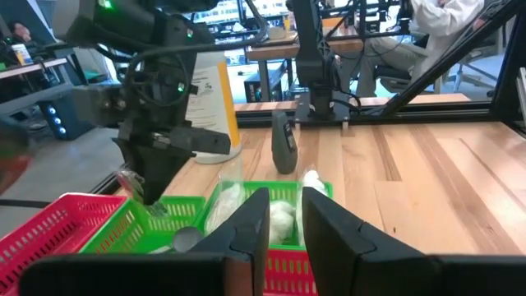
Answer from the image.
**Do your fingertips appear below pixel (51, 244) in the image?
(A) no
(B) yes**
(A)

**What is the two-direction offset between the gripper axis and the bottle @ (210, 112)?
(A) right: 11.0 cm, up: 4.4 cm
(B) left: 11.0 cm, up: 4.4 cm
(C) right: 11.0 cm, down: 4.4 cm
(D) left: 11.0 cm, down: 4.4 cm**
(D)

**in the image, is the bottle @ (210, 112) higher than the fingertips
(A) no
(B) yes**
(B)

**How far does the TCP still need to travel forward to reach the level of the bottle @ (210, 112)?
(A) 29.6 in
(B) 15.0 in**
(B)

